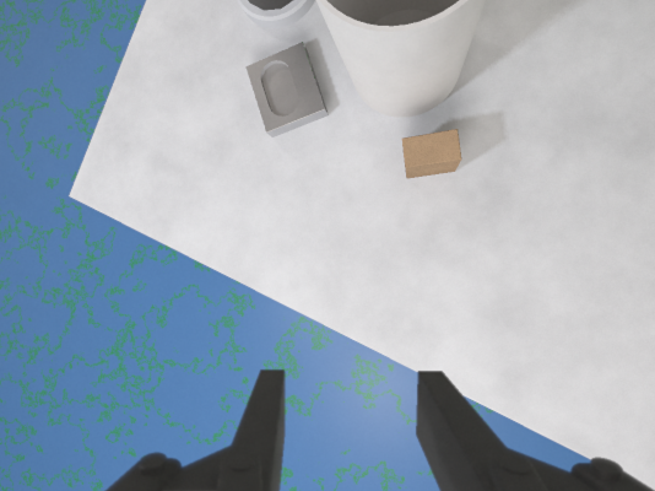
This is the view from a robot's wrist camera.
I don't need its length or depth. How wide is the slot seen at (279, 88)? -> 32 millimetres.
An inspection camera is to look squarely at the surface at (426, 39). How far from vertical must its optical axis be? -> 89 deg.
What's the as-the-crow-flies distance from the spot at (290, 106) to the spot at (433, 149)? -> 161 millimetres.
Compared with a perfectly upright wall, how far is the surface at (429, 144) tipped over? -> 90 deg.
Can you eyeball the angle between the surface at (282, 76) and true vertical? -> 89 deg.
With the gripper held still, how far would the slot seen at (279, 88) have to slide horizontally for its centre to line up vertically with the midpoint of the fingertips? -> 237 millimetres.
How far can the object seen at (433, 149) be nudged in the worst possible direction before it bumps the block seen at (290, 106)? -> 87 millimetres.
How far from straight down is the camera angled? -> 10 deg.
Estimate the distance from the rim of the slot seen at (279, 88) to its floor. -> 7 millimetres.
